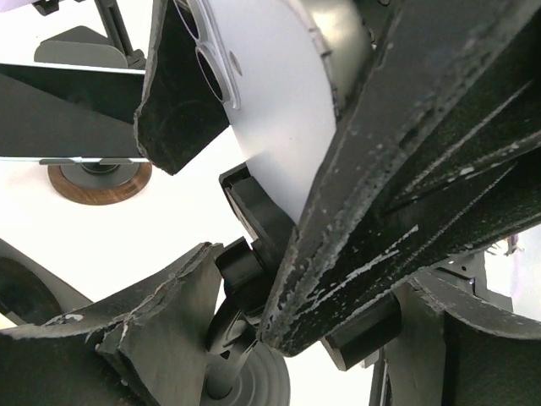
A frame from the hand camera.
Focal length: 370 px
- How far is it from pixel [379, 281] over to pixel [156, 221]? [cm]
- 31.5 cm.
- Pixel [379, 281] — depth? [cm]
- 7.2 cm.
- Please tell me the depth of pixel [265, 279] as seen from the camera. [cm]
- 10.9 cm.
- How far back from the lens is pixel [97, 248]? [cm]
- 33.2 cm.
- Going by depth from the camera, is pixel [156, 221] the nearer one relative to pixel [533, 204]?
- No.
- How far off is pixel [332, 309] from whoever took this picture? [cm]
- 7.0 cm.
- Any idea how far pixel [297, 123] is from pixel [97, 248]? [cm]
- 31.0 cm.
